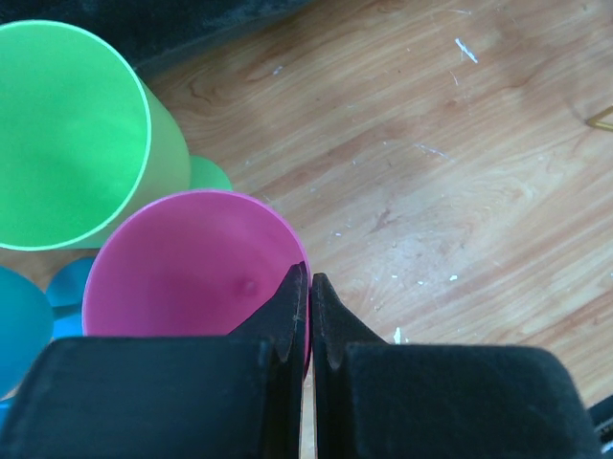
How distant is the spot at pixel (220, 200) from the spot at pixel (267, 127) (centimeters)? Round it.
roughly 18cm
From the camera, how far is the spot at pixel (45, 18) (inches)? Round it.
roughly 7in
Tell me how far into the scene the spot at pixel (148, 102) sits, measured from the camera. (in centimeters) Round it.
roughly 13cm
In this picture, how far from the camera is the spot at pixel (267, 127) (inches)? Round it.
roughly 12in
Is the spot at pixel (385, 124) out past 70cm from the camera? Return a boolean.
false
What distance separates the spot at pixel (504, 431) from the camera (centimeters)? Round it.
roughly 3cm
